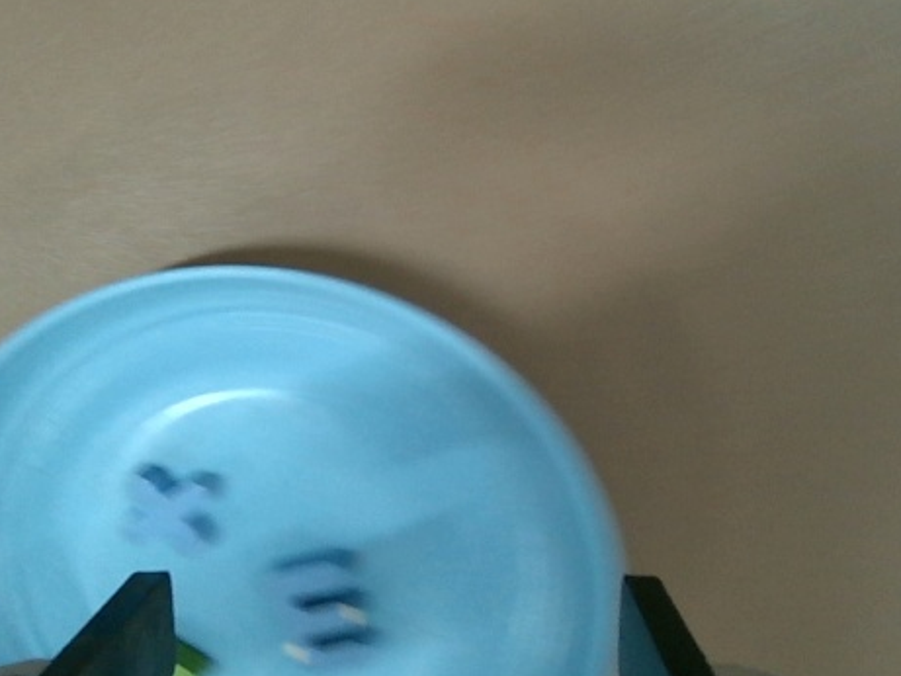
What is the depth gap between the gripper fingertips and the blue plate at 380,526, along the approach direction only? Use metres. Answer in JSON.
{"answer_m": 0.06}
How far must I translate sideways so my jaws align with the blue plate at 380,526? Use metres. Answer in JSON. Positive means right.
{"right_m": -0.01}
